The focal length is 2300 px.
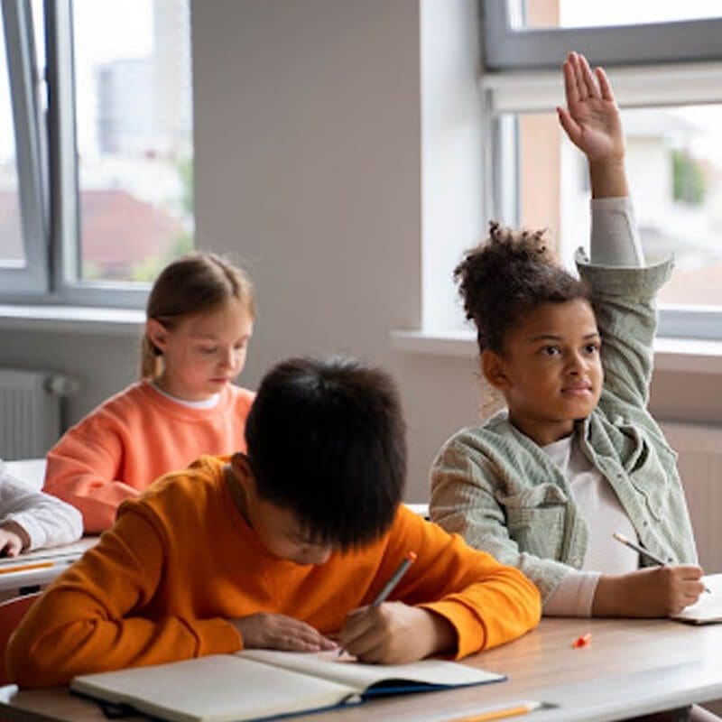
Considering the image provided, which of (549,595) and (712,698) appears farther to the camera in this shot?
(549,595)

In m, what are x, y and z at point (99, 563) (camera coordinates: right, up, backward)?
(-0.30, -0.23, -2.66)

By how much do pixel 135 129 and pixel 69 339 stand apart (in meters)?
0.77

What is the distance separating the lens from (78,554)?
3.87 m

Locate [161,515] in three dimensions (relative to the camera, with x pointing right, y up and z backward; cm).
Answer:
(-24, -18, -273)

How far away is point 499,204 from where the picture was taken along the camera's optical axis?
601 centimetres

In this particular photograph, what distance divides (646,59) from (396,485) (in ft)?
10.4

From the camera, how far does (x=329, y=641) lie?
9.03ft

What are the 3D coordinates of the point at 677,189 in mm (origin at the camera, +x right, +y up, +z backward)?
(755, 408, -5489)

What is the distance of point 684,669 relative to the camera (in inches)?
105

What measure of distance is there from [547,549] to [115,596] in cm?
88

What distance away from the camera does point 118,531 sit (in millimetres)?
2712

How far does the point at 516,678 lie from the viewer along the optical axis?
8.53ft

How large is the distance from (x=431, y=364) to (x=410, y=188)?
0.45 meters

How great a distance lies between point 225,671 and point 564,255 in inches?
133

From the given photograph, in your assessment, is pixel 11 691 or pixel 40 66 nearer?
pixel 11 691

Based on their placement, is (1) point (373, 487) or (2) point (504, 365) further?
(2) point (504, 365)

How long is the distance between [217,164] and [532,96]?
1011 millimetres

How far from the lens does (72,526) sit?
4.04m

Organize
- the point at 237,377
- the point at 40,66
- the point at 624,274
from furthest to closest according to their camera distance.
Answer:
the point at 40,66 > the point at 237,377 > the point at 624,274

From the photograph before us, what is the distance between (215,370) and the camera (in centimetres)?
473

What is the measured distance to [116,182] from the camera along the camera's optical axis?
24.9 ft

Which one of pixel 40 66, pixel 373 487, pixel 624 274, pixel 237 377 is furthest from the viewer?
pixel 40 66
